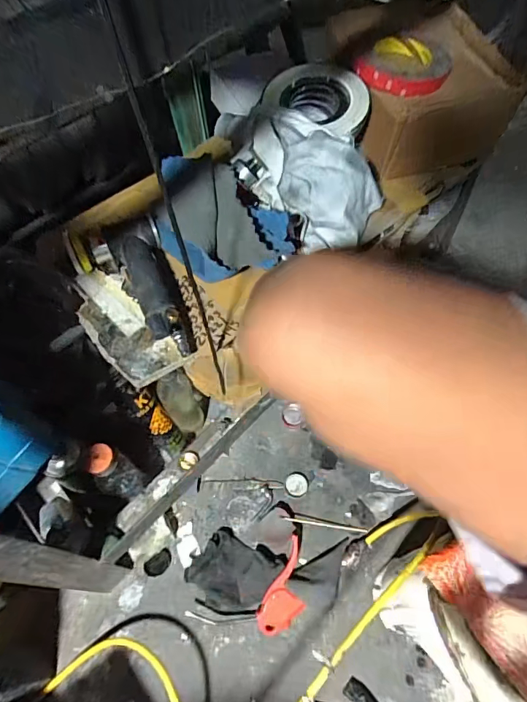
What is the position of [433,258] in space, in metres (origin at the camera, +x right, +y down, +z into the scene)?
(0.384, -0.209, 0.937)

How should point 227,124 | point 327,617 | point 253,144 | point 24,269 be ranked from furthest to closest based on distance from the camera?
point 24,269 → point 327,617 → point 227,124 → point 253,144

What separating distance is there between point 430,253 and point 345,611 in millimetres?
725

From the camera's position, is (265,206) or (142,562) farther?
(142,562)

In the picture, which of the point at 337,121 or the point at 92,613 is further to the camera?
the point at 92,613

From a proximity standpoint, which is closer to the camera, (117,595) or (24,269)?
(117,595)

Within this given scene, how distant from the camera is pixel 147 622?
0.61 metres

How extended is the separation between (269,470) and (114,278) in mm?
415

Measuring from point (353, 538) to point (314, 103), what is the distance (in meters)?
0.64

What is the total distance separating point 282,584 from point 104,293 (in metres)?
0.47

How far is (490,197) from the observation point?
1091 mm

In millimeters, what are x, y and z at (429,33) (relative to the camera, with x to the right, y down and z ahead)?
(229, -438, 571)

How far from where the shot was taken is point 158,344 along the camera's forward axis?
458mm

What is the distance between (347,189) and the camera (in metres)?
0.48

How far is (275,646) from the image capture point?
23.15 inches

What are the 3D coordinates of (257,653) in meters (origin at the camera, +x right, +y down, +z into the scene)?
(-0.009, 0.429, 0.587)

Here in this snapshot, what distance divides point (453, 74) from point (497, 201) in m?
0.70

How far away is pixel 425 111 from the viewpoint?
1.638 ft

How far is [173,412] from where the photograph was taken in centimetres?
72.9

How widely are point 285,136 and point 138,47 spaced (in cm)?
29.2

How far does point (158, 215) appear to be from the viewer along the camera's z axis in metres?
0.50

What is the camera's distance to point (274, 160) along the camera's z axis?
0.47m

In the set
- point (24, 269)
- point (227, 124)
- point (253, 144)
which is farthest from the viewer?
point (24, 269)
